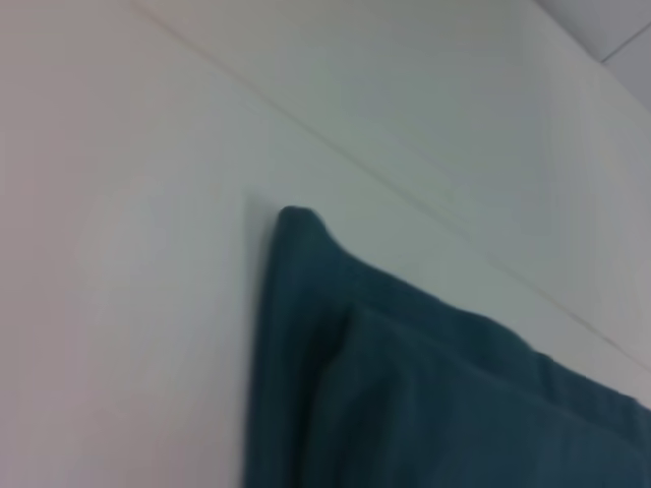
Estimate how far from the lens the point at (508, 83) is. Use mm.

577 mm

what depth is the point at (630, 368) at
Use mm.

417 mm

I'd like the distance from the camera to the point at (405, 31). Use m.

0.483 m

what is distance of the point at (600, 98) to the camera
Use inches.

30.6 in

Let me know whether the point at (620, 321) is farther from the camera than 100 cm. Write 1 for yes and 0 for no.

0

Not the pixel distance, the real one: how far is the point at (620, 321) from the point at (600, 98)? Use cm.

42.8 cm

